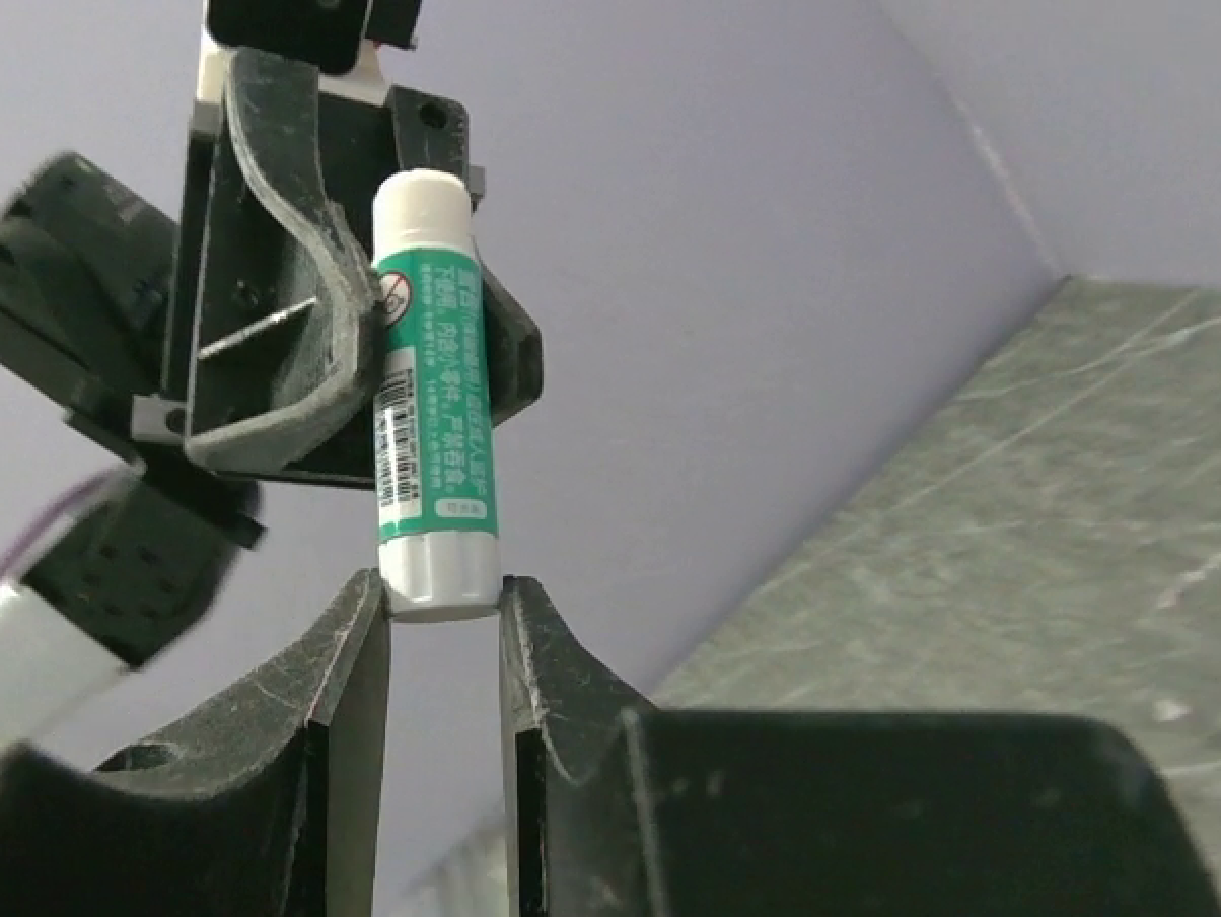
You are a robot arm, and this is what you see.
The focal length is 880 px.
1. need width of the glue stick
1.8 cm.
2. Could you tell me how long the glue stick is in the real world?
7.7 cm.
